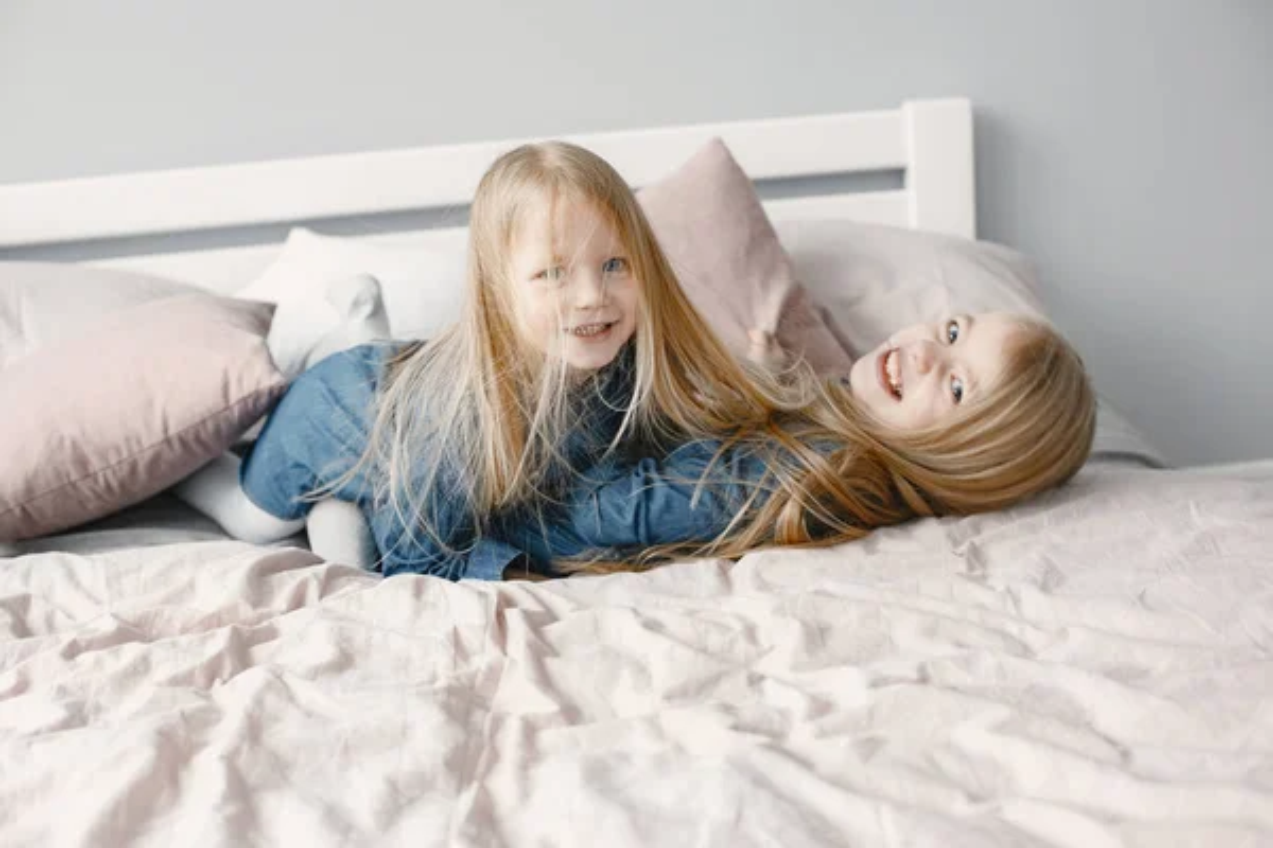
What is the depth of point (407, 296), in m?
1.78
